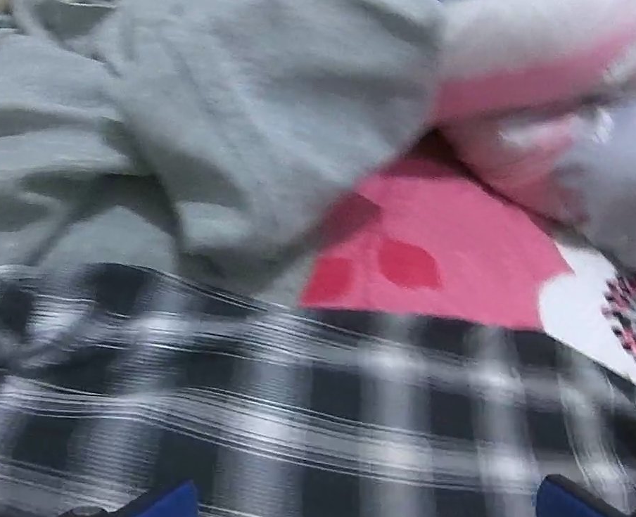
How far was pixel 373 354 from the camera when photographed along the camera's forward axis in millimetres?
279

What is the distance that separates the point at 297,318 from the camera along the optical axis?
0.271m

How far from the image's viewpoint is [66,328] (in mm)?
238

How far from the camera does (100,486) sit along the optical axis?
0.615 feet

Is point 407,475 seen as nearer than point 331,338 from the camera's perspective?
Yes

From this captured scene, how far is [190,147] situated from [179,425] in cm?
14.1

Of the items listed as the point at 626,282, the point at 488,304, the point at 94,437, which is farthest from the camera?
the point at 626,282

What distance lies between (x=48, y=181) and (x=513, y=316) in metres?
0.304

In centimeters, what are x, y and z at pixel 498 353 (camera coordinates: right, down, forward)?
(10.9, 5.6, 30.3)

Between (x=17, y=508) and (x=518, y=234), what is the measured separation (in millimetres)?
398

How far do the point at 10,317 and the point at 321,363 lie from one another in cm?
16.2

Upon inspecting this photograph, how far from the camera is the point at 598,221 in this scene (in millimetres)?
396

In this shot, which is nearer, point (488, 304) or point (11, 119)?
point (11, 119)

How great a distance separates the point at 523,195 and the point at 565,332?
0.142m

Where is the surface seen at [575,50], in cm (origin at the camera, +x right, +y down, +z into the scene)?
(19.8, -17.7, 36.5)

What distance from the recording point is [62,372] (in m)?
0.230

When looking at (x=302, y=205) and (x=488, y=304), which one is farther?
(x=488, y=304)

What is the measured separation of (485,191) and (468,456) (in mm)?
278

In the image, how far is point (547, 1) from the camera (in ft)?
1.143

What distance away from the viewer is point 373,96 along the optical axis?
1.028ft

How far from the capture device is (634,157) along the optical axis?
0.371 metres

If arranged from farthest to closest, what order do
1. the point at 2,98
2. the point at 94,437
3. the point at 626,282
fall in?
the point at 626,282
the point at 2,98
the point at 94,437

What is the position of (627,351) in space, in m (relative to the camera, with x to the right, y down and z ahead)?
(0.229, 0.061, 0.339)
